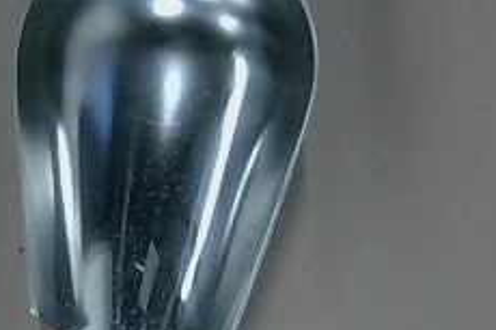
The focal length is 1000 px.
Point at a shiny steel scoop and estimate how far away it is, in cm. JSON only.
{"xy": [171, 136], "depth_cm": 33.2}
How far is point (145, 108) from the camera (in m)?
0.330
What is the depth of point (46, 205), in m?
0.342
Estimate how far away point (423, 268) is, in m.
0.369
